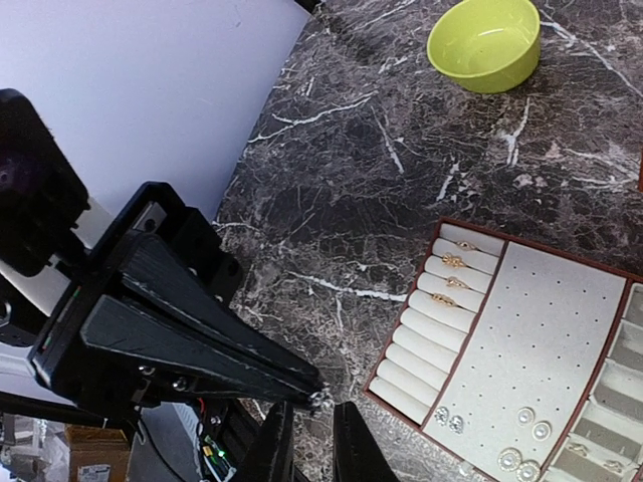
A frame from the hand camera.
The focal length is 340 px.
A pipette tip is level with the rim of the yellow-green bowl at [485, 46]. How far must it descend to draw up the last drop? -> approximately 0.040 meters
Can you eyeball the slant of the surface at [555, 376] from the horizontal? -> approximately 1 degree
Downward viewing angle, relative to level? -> approximately 42 degrees
